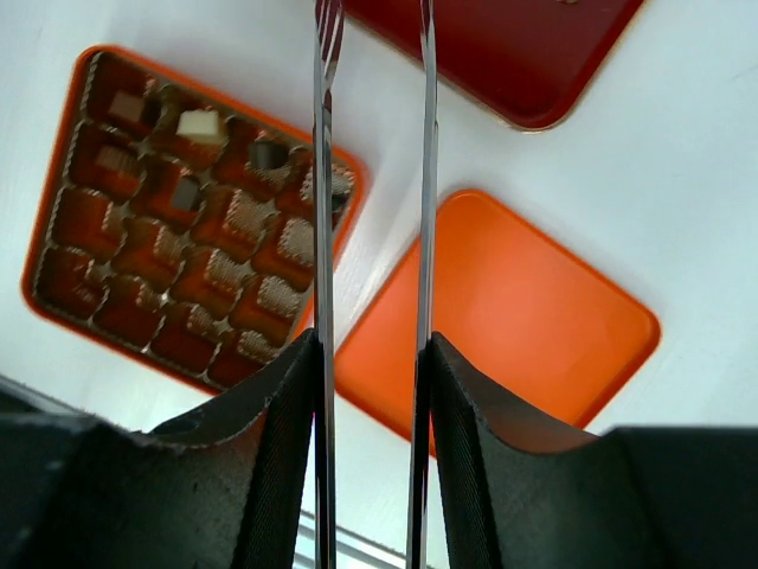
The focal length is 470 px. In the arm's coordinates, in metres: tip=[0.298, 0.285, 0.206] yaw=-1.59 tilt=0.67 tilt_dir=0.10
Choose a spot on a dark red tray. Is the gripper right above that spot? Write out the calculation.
Dark red tray: pixel (525, 56)
Going straight down, the gripper lands at: (399, 255)
Offset right in the picture ≈ 0.077 m
Offset up in the picture ≈ 0.133 m
Picture right, in the arm's axes = (cos(yaw), sin(yaw)) = (cos(-1.59), sin(-1.59)) = (-0.019, -1.000)
Picture up, in the arm's axes = (-sin(yaw), cos(yaw)) = (1.000, -0.019)
Move = offset right · picture right + offset up · picture up = 0.077 · (-0.019, -1.000) + 0.133 · (1.000, -0.019) = (0.132, -0.080) m
Target = tip + move = (0.298, 0.285) + (0.132, -0.080) = (0.430, 0.205) m
Distance to move = √(0.132² + (-0.080)²) = 0.154 m
Lined up (within 0.02 m)? 0.154 ≥ 0.02, so no
